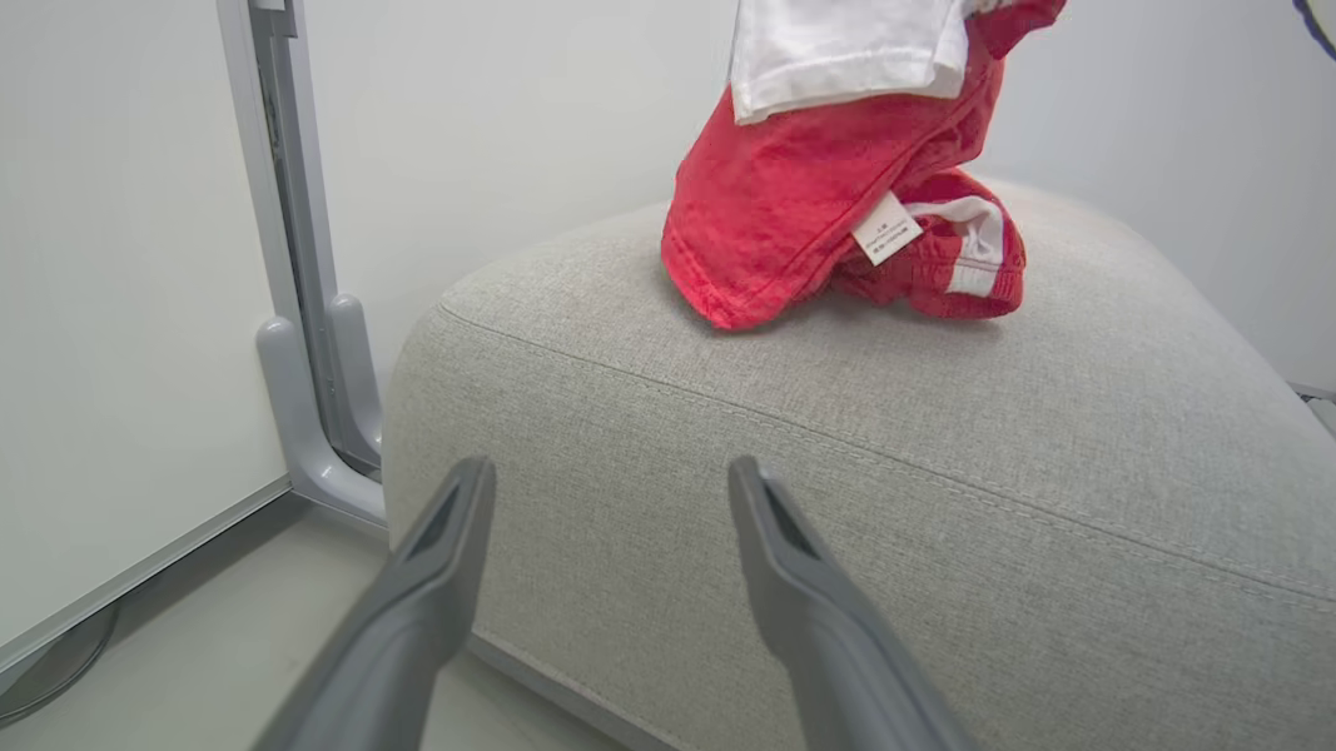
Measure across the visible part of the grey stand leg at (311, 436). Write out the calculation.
True size ~ 19.4 cm
Edges: (258, 337), (352, 514)
Size in pixels = sqrt((352 - 258)**2 + (514 - 337)**2) = 200 px
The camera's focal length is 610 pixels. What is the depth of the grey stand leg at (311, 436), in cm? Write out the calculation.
Distance from the camera = focal length * true size / size in pixels = 610 * 19.4 / 200 = 59.2 cm
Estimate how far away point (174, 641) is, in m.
0.54
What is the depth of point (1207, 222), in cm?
101.6
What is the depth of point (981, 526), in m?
0.25
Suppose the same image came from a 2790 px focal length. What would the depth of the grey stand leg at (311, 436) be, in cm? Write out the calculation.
Distance from the camera = focal length * true size / size in pixels = 2790 * 19.4 / 200 = 270.6 cm
